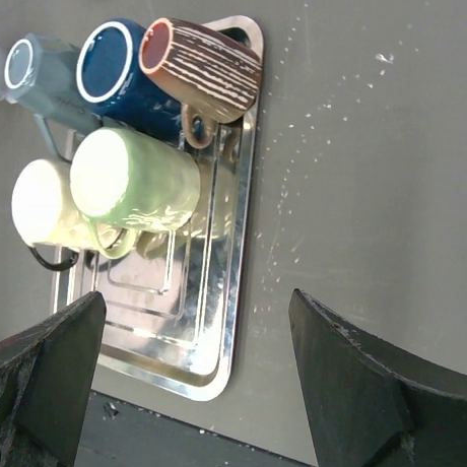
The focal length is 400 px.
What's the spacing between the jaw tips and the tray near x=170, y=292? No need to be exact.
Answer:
25 cm.
